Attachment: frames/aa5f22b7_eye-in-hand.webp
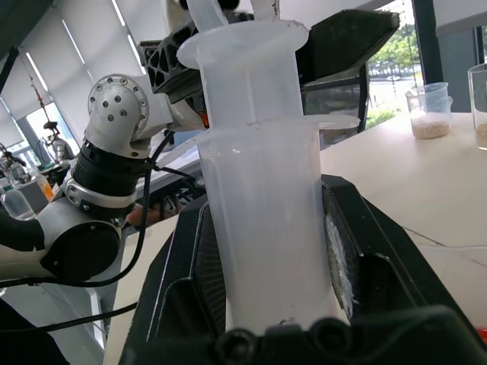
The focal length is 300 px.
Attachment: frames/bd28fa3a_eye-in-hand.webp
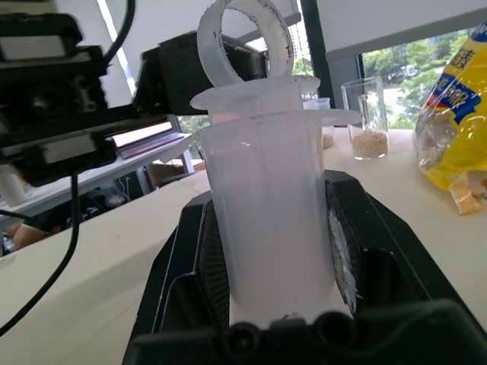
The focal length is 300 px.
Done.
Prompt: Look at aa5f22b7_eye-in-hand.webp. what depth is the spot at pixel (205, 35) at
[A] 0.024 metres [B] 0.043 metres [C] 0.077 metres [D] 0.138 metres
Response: C

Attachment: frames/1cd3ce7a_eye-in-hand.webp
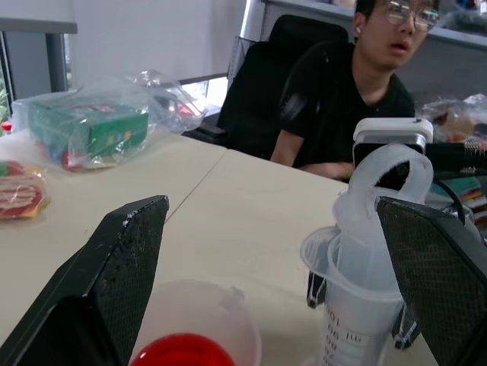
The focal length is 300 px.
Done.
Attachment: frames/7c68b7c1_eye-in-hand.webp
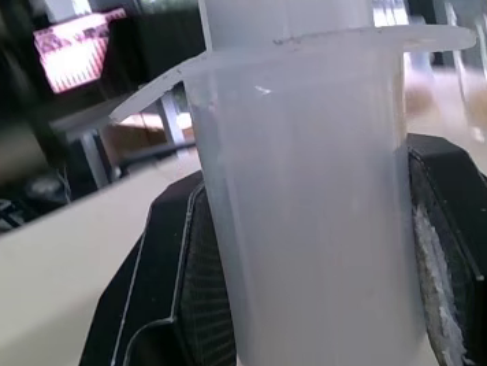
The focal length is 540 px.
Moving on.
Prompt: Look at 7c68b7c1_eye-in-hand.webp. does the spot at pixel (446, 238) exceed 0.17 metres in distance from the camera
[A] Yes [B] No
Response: B

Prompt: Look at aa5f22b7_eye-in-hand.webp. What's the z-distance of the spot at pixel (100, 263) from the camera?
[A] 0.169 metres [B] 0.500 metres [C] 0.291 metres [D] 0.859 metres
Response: C

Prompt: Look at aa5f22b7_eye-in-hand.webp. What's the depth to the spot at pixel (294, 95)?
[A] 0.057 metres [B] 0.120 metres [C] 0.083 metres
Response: C

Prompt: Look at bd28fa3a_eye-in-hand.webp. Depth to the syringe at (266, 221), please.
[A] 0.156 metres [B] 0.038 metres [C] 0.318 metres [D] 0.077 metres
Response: D

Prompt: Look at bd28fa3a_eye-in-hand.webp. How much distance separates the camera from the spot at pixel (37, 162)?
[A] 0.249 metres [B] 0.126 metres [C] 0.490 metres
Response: B

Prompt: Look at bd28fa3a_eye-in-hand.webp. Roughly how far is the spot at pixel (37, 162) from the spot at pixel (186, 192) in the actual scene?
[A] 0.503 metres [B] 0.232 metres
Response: A

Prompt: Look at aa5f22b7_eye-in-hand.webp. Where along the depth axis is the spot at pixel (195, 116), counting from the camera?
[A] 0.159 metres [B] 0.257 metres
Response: B

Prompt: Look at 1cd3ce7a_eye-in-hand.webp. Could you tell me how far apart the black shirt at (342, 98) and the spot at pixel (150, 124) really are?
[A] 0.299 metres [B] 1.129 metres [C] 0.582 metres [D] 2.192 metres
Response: C

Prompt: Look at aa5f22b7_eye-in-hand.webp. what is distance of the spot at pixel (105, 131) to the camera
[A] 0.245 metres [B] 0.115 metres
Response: A

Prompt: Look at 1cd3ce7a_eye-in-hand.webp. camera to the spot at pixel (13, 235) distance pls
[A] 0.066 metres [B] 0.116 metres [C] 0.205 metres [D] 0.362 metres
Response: D

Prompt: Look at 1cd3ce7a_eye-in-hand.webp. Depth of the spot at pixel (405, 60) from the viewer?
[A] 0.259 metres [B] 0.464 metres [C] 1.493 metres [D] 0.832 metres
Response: D

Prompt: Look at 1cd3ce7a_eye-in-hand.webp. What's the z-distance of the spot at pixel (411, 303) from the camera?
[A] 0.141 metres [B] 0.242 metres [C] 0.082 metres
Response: C

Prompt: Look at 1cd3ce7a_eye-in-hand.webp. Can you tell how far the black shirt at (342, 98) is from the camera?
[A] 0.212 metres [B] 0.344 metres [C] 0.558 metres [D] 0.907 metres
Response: D

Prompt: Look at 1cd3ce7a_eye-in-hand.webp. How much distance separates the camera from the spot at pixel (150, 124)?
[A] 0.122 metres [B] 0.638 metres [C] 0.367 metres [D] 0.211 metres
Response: B

